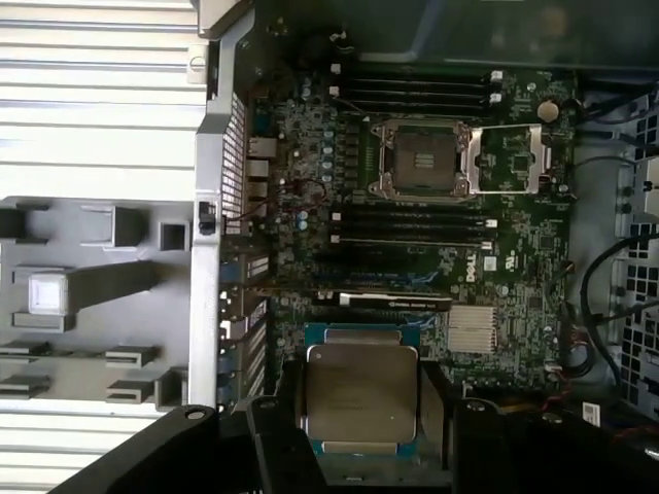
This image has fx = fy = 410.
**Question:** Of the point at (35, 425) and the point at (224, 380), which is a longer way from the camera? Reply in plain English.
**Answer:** Depth comparison of the point at (35, 425) and the point at (224, 380): the farther is the point at (35, 425).

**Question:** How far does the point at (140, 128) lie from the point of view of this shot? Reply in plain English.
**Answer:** In camera coordinates, the point at (140, 128) has a depth of 411 mm.

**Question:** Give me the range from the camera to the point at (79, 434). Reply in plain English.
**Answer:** The point at (79, 434) appears at a camera distance of 429 mm.

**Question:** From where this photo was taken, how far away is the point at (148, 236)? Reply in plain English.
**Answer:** Looking through the camera, the point at (148, 236) is about 410 mm away.

